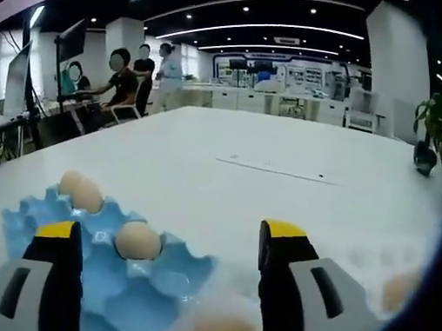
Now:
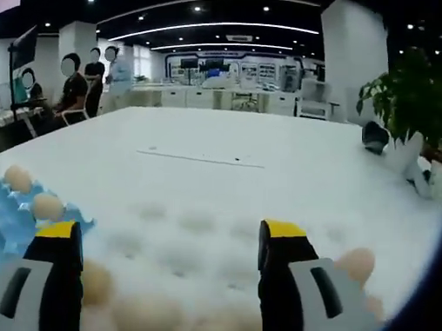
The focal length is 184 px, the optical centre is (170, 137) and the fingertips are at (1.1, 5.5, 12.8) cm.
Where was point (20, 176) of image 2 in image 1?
[84, 188]
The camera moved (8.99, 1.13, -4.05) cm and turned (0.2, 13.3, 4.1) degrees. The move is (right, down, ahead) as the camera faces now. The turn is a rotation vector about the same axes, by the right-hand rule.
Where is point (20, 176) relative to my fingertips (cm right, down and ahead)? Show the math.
Same point in image 1: (84, 188)
Lens distortion: too large to triangulate
Depth ≈ 20.8 cm
Right of the camera ≈ -22.9 cm
Down from the camera ≈ 6.0 cm
Offset = (right, down, depth) - fingertips = (-22.9, 6.0, 20.8) - (1.1, 5.5, 12.8) = (-24.0, 0.5, 8.0) cm
Between the fingers? no
